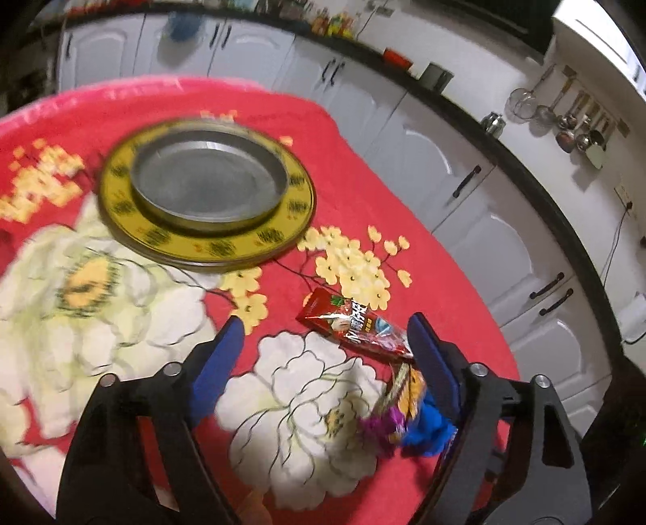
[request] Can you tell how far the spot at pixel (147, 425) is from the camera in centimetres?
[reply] 7.7 cm
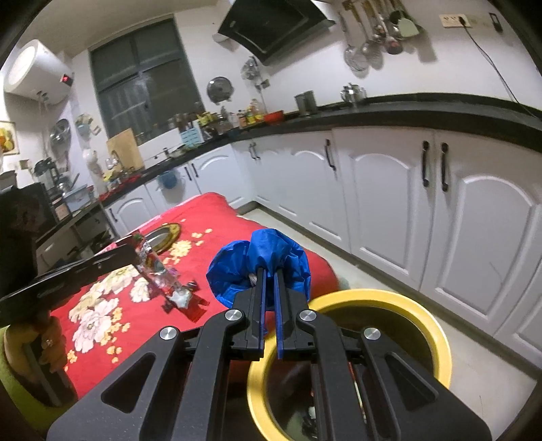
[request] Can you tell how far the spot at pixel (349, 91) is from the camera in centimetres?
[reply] 91.7 cm
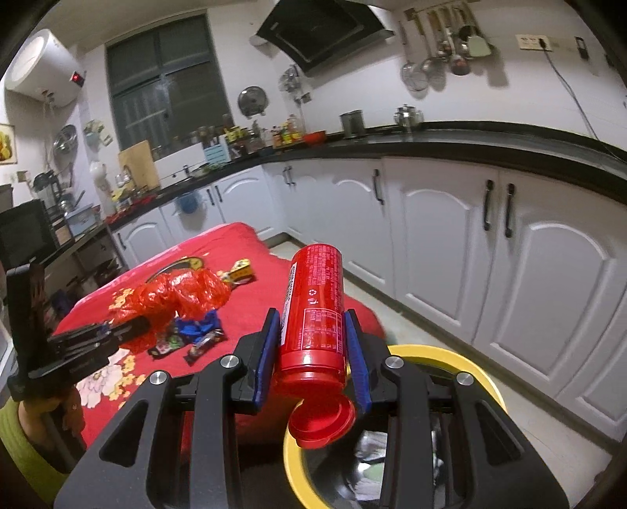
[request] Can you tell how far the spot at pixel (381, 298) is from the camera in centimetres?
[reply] 113.7 cm
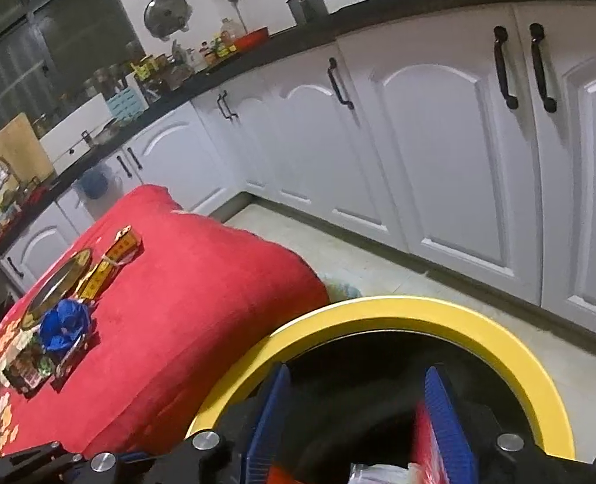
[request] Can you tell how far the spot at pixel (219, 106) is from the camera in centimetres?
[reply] 139.1 cm
